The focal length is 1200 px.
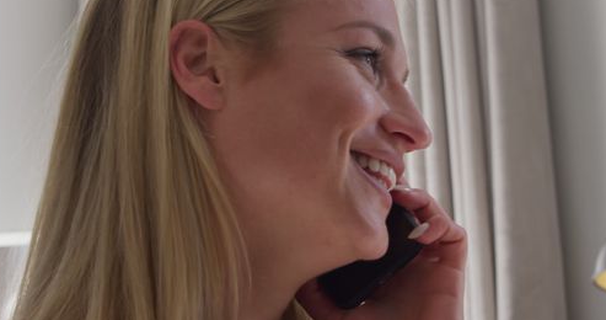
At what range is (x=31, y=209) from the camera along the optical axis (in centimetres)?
303

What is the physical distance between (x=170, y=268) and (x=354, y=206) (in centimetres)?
18

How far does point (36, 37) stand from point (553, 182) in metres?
1.39

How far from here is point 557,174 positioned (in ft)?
8.84

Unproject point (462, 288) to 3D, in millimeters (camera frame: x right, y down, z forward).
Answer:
(167, 135, 1257)

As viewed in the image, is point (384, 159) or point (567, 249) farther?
point (567, 249)

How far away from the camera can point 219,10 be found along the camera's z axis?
106 cm

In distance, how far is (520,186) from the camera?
2616 mm

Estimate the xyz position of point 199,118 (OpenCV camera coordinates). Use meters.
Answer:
(-0.09, -0.04, 1.07)

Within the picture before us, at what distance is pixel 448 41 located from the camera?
2.74 metres

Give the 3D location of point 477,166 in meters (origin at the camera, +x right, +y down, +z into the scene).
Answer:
(0.39, 0.02, 2.67)

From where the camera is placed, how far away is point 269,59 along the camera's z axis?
3.52ft

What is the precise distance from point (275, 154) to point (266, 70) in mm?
77

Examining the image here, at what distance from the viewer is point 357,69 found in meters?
1.09

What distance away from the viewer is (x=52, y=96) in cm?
139

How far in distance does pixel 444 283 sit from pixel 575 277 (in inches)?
60.3

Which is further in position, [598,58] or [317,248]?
[598,58]

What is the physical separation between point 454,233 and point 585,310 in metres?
1.51

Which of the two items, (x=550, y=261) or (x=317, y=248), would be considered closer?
(x=317, y=248)

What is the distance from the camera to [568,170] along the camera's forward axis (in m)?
2.68

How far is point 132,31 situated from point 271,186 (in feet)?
0.61
